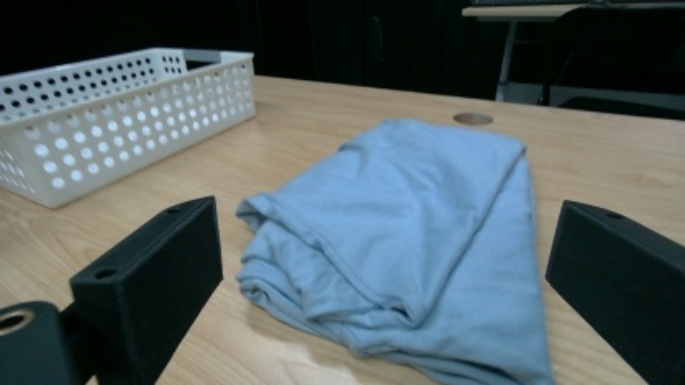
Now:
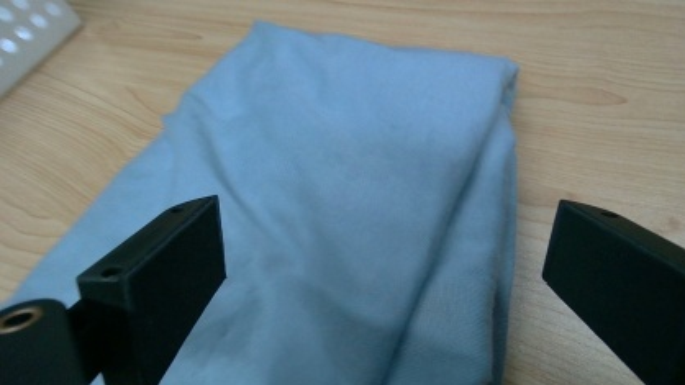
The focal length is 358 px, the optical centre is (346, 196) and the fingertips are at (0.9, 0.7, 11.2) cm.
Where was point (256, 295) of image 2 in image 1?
[409, 203]
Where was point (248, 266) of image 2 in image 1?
[405, 192]
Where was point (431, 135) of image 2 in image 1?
[487, 158]
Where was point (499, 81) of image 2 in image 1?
[519, 145]
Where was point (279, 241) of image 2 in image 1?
[423, 183]
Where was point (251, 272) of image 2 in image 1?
[407, 194]
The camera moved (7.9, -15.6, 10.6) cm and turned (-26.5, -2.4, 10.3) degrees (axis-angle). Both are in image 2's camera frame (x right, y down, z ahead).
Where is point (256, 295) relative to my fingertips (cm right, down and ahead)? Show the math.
Same point in image 1: (409, 203)
Lens distortion: small
Without the rotation = (409, 203) rotated by (26.5, 2.4, -10.3) degrees = (417, 11)
Disparity in y = 11 − 295 = -284 px
Pixels from centre = 11 − 196 = -185 px
Depth = (focal length × move down − pixels from centre × move ahead) ÷ disparity = (358 × (-15.6) − (-185) × 10.6) ÷ (-284) = (-5584.8 − (-1961)) ÷ (-284) = -3623.8 ÷ (-284) = 12.8 cm
Right of the camera = (x − centre x) × depth ÷ focal length = (256 − 346) × 12.8 ÷ 358 = -3.2 cm
Down from the camera = (y − centre y) × depth ÷ focal length = (295 − 196) × 12.8 ÷ 358 = 3.5 cm
Offset = (right, down, depth) − fingertips = (-3.2, 3.5, 12.8) − (0.9, 0.7, 11.2) = (-4.1, 2.8, 1.6) cm
Would closing now pinch that exact spot? no
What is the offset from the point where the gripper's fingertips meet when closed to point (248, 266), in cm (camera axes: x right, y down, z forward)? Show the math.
Same point in image 1: (405, 192)
Lens distortion: small
Without the rotation = (405, 192) rotated by (26.5, 2.4, -10.3) degrees = (411, -2)
Disparity in y = -2 − 266 = -268 px
Pixels from centre = -2 − 196 = -198 px
Depth = (focal length × move down − pixels from centre × move ahead) ÷ disparity = (358 × (-15.6) − (-198) × 10.6) ÷ (-268) = (-5584.8 − (-2098.8)) ÷ (-268) = -3486 ÷ (-268) = 13.0 cm
Right of the camera = (x − centre x) × depth ÷ focal length = (248 − 346) × 13.0 ÷ 358 = -3.6 cm
Down from the camera = (y − centre y) × depth ÷ focal length = (266 − 196) × 13.0 ÷ 358 = 2.5 cm
Offset = (right, down, depth) − fingertips = (-3.6, 2.5, 13.0) − (0.9, 0.7, 11.2) = (-4.5, 1.8, 1.8) cm
Would closing now pinch that exact spot? no
